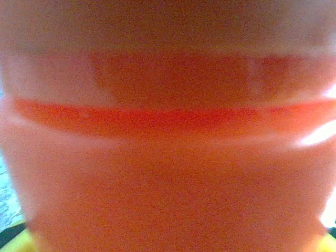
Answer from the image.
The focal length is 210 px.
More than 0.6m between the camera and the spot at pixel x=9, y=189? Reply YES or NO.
NO
